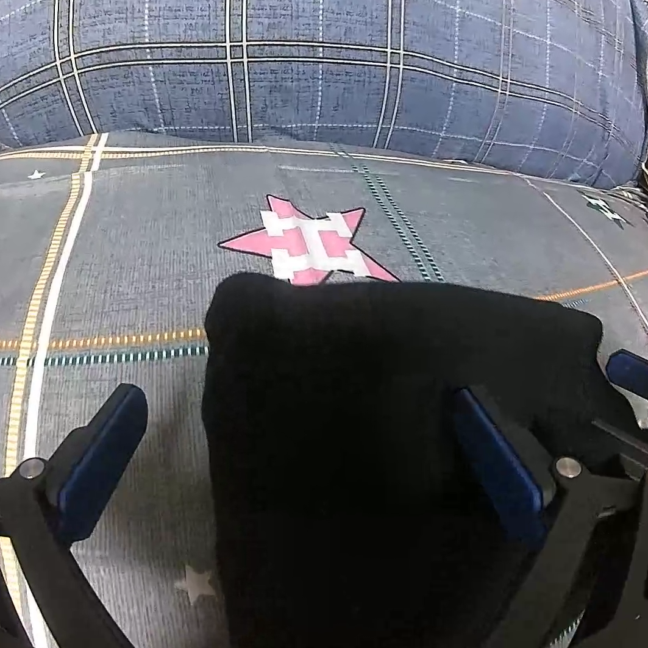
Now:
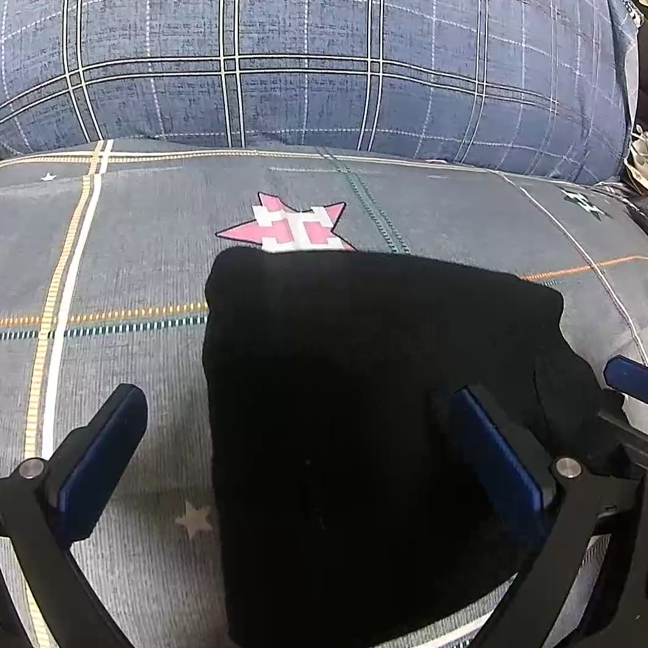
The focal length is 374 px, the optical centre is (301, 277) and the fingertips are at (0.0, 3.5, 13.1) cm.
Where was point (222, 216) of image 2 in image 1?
[226, 222]
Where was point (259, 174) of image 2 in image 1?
[269, 173]
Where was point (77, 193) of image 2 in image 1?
[65, 193]
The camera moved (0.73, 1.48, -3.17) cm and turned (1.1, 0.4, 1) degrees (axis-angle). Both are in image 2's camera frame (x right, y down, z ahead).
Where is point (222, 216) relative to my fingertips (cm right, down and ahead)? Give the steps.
Match in image 1: (226, 222)
Lens distortion: small
Corrected for the turn = (226, 222) rotated by (-1.1, -0.4, -1) degrees = (223, 231)
Disparity in y = 231 - 216 = 15 px
Pixels from centre = 231 - 277 = -46 px
Depth = (focal length × move down - pixels from centre × move ahead) / disparity = (374 × 1.48 - (-46) × (-3.17)) / 15 = (553.52 - 145.82) / 15 = 407.7 / 15 = 27.2 cm
Right of the camera ≈ -5.9 cm
Down from the camera ≈ -4.5 cm
From the fingertips = (right, down, depth) - fingertips = (-5.9, -4.5, 27.2) - (0.0, 3.5, 13.1) = (-5.9, -8.0, 14.1) cm
If I closed now, would that point be between the fingertips? no
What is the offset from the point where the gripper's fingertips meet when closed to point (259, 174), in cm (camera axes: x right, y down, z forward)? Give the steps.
Match in image 1: (269, 173)
Lens distortion: small
Corrected for the turn = (269, 173) rotated by (-1.1, -0.4, -1) degrees = (265, 181)
Disparity in y = 181 - 174 = 7 px, too small to triangulate
Depth ≈ 31.9 cm
Right of the camera ≈ -3.7 cm
Down from the camera ≈ -9.1 cm
From the fingertips = (right, down, depth) - fingertips = (-3.7, -9.1, 31.9) - (0.0, 3.5, 13.1) = (-3.7, -12.6, 18.8) cm
If I closed now, would that point be between the fingertips? no
